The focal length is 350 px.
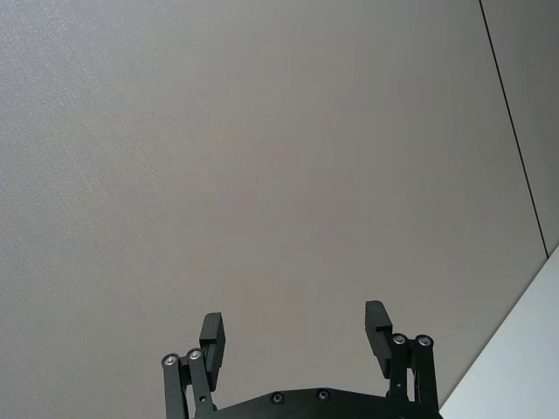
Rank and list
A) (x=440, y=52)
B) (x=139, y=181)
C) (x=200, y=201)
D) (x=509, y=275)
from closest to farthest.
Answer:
(x=139, y=181) < (x=200, y=201) < (x=440, y=52) < (x=509, y=275)

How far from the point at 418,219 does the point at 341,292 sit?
0.416ft

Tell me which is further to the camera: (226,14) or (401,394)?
(226,14)

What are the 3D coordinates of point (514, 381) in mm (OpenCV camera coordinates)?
(255, 192, 371)

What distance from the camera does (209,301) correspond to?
0.799 ft

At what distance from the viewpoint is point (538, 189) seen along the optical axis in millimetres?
511

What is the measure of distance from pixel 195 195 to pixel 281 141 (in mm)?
85

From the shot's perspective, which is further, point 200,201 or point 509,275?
point 509,275

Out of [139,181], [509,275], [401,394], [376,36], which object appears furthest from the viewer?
[509,275]

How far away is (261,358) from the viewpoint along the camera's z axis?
0.265 metres

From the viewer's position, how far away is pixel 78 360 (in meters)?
0.198

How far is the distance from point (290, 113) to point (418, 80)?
6.97 inches

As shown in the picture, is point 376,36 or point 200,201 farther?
point 376,36

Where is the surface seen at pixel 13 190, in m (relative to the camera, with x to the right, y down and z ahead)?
(-0.144, -0.008, 0.184)

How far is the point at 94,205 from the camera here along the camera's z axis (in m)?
0.205

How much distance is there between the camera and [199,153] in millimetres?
241

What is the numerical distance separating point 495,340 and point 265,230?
35.6 cm

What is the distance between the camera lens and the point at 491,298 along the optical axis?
1.445 feet

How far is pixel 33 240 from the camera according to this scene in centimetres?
18.8

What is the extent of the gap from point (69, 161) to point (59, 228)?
0.129 feet

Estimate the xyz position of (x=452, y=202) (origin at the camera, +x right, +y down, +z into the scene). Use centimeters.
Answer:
(20.1, -0.2, 40.0)

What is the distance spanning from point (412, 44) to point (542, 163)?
0.317 metres

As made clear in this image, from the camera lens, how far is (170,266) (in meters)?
0.229
